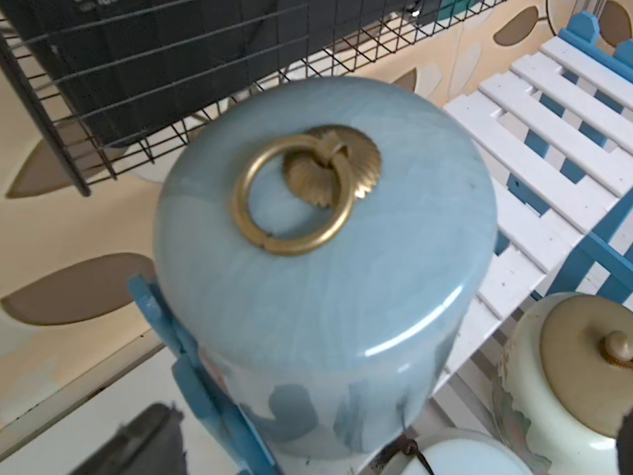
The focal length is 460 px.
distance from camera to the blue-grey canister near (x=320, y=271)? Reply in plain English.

In camera coordinates, the blue-grey canister near (x=320, y=271) has a depth of 9.2 centimeters.

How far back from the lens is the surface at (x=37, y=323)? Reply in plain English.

From the lens, the surface at (x=37, y=323) is about 42.7 centimeters away.

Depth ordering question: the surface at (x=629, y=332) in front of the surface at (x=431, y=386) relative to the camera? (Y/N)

N

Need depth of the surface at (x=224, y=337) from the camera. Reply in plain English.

The depth of the surface at (x=224, y=337) is 9.5 centimeters.

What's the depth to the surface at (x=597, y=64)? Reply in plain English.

The distance from the camera to the surface at (x=597, y=64) is 25.1 centimeters.

